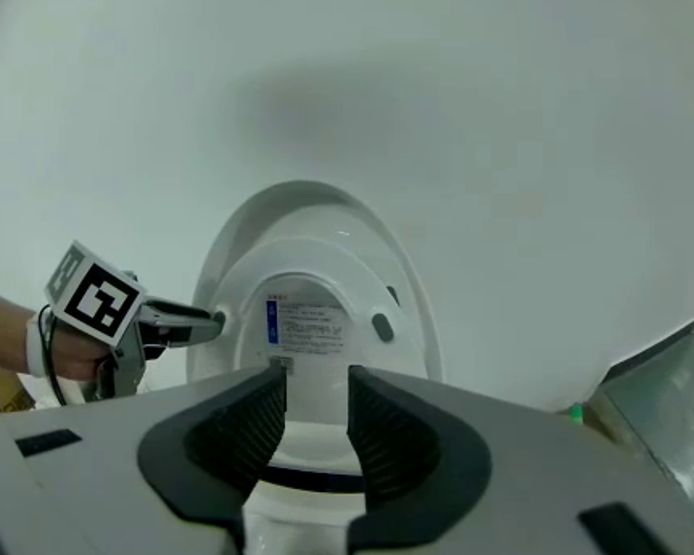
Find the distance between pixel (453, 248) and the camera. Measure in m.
~0.391 meters
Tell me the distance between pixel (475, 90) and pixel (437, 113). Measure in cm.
~9.2 centimeters
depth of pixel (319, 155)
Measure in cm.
~36.7 centimeters
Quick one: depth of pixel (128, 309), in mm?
~177 millimeters
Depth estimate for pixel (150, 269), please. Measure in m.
~0.431 meters
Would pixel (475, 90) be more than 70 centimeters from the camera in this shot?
no
